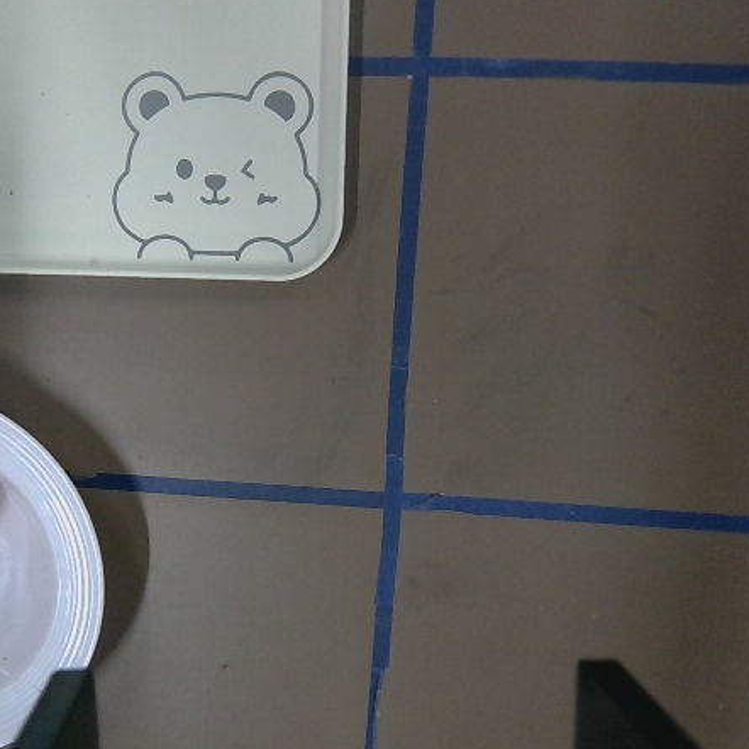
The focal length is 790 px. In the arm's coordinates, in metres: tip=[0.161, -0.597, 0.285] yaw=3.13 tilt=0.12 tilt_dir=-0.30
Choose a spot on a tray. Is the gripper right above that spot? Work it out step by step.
Tray: pixel (124, 134)
Where the gripper would land: (352, 458)
Offset right in the image ≈ -0.121 m
Offset up in the image ≈ 0.183 m
Image right, in the arm's axes = (cos(yaw), sin(yaw)) = (cos(3.13), sin(3.13)) = (-1.000, 0.012)
Image up, in the arm's axes = (-sin(yaw), cos(yaw)) = (-0.012, -1.000)
Move = offset right × image right + offset up × image up = -0.121 × (-1.000, 0.012) + 0.183 × (-0.012, -1.000) = (0.119, -0.184) m
Target = tip + move = (0.161, -0.597) + (0.119, -0.184) = (0.280, -0.781) m
Length of the move = √(0.119² + (-0.184)²) = 0.219 m
Lined up (within 0.02 m)? 0.219 ≥ 0.02, so no
